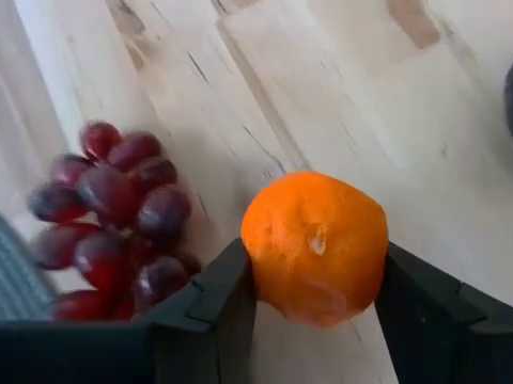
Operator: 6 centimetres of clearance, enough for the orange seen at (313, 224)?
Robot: Yes.
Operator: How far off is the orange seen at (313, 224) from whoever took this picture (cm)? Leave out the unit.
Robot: 8.5
